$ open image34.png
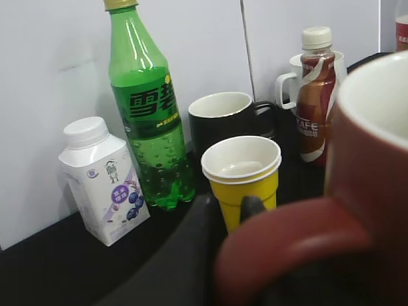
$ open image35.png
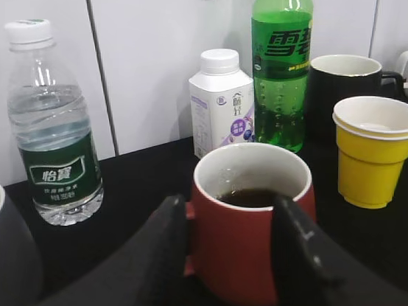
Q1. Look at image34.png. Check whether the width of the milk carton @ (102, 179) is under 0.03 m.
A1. nope

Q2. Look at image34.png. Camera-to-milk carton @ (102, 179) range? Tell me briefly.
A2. Roughly 0.35 m from the viewpoint.

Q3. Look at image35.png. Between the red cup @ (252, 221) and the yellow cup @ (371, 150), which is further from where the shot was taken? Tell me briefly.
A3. The more distant is the yellow cup.

